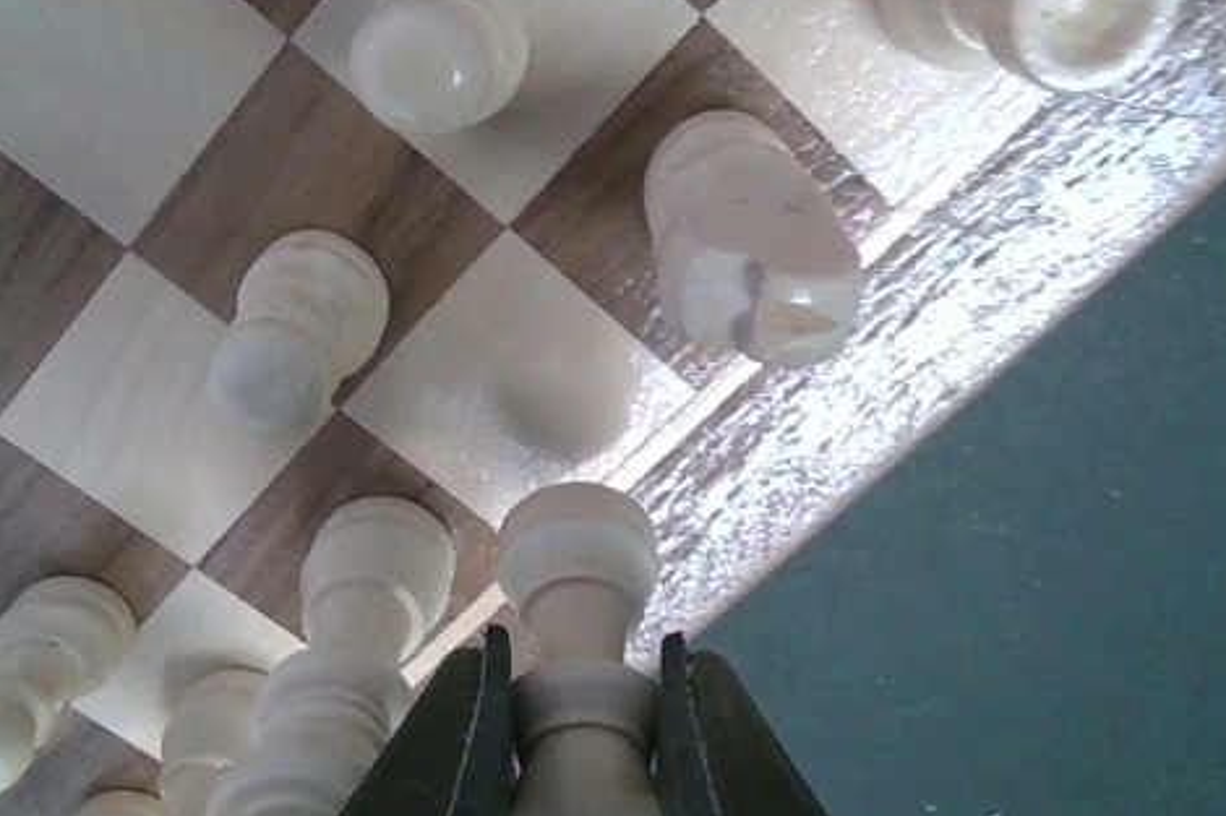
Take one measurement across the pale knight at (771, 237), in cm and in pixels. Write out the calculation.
Actual size ≈ 1.5 cm
Endpoints: (655, 256), (840, 226)
Apparent size = √((840 - 655)² + (256 - 226)²) = 187 px
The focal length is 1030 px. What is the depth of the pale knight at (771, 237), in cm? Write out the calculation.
Distance = focal length × actual size / apparent size = 1030 × 1.5 / 187 = 8.3 cm
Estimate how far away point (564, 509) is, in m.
0.105
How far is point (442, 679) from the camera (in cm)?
8.2
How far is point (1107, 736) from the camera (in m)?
0.173
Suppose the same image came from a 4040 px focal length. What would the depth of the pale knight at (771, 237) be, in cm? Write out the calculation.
Distance = focal length × actual size / apparent size = 4040 × 1.5 / 187 = 32.4 cm
